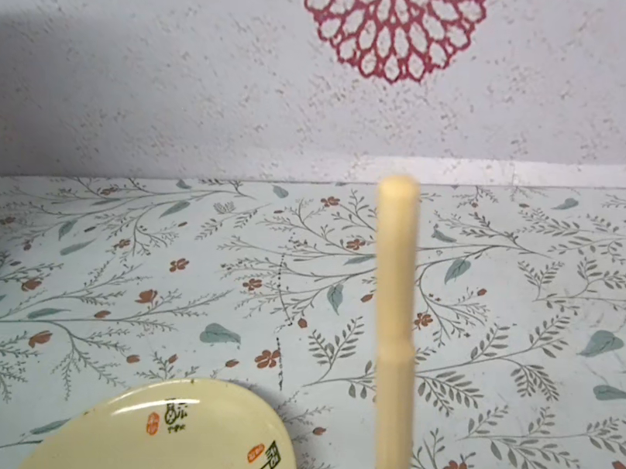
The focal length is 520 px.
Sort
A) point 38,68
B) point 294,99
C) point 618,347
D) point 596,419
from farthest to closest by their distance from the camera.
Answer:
point 38,68 > point 294,99 > point 618,347 > point 596,419

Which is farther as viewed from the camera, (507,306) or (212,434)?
(507,306)

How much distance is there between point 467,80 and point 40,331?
1.378ft

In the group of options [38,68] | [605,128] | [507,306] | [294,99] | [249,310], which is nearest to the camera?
[507,306]

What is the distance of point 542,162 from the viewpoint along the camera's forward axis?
0.52 meters

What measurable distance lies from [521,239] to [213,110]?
1.147 ft

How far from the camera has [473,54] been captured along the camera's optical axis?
0.50m

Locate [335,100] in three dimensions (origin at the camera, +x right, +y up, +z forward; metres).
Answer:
(0.028, 0.127, 0.554)

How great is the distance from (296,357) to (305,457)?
0.251ft

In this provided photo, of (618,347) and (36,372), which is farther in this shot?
(36,372)

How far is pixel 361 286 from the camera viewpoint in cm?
40.0

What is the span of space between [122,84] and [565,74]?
454 mm

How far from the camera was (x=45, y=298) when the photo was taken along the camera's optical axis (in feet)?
1.47

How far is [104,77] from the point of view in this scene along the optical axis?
0.61m

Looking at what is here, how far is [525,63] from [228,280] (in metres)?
0.33

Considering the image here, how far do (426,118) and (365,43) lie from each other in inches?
3.52

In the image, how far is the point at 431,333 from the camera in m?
0.34

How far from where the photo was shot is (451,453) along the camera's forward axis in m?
0.27

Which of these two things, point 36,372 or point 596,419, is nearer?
point 596,419

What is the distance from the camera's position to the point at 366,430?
29.0 cm

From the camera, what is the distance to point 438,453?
26.9cm

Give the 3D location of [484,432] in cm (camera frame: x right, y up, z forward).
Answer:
(9.7, -10.4, 27.4)

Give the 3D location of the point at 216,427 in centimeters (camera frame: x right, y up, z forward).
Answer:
(-5.4, -10.5, 30.3)
